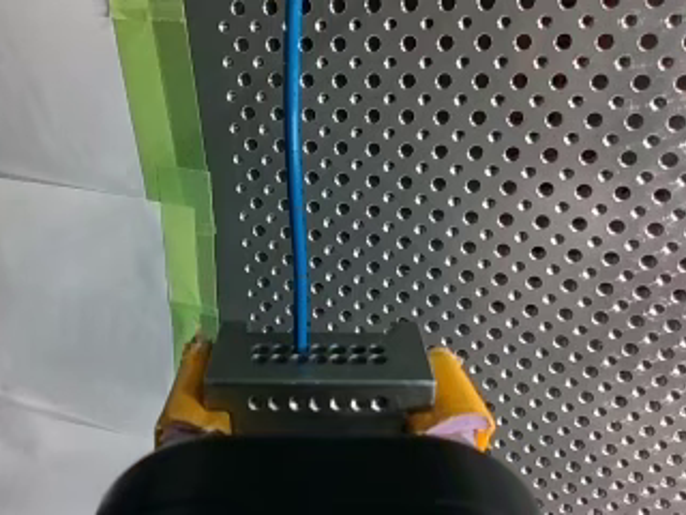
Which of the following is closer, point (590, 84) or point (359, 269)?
point (590, 84)

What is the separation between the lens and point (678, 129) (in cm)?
35.1

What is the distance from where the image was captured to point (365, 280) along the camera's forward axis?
1.429 ft

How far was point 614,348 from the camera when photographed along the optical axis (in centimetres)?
41.1

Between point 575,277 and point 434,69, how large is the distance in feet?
0.49

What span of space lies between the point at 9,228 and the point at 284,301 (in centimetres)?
23.5

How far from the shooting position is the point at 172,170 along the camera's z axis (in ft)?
1.44

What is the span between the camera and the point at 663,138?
1.160 ft

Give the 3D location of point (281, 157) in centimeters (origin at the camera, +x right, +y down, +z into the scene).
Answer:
(-3.9, -6.4, 41.3)

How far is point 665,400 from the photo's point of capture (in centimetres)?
41.8

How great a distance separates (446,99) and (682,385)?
22.9 centimetres

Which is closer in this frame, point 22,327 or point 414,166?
point 414,166

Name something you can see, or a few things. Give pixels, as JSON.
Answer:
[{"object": "cable", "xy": [296, 183]}]

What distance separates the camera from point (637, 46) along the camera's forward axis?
1.108 ft

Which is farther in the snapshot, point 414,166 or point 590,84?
point 414,166

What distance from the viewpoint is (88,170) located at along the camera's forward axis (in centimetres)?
45.7

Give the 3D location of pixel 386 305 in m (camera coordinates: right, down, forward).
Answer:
(0.030, 0.033, 0.443)

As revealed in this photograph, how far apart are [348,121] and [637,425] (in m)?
0.27
